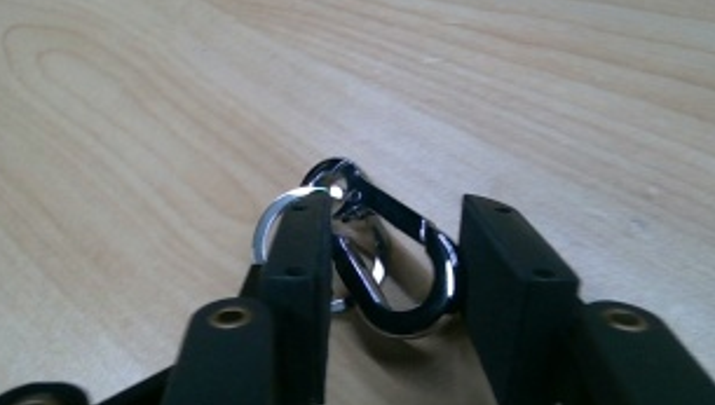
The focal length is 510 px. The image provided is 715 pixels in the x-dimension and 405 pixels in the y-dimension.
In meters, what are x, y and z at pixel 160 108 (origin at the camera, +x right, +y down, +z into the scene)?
(-0.057, -0.027, 0.147)

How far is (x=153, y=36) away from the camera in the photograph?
162 mm

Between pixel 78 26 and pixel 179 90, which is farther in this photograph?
pixel 78 26

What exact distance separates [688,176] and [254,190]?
10.1 centimetres

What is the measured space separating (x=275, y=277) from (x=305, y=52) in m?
0.096

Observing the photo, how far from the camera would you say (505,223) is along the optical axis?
0.277 ft

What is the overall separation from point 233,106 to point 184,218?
36 millimetres

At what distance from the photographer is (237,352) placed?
6.0cm

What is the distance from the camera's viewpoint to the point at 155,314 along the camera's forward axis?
11.7cm

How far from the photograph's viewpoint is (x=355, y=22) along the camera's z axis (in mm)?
151

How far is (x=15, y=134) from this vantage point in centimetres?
15.1

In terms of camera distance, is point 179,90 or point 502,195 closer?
point 502,195

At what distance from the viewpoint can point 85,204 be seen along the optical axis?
13.5 cm

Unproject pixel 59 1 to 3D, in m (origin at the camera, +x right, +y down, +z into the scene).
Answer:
(-0.103, -0.070, 0.177)

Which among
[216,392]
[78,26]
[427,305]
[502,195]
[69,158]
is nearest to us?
[216,392]

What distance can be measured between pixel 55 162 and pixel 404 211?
0.106 meters

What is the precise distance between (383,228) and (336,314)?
2.0 centimetres

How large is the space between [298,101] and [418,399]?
3.27 inches

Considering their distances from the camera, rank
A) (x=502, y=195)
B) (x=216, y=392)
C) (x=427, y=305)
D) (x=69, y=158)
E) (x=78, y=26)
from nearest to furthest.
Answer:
1. (x=216, y=392)
2. (x=427, y=305)
3. (x=502, y=195)
4. (x=69, y=158)
5. (x=78, y=26)

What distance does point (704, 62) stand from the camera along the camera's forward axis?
0.420 feet

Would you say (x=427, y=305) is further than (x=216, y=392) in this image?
Yes

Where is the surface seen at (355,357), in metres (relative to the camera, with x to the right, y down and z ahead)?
(-0.001, 0.032, 0.106)

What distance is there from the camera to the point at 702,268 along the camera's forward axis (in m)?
0.104
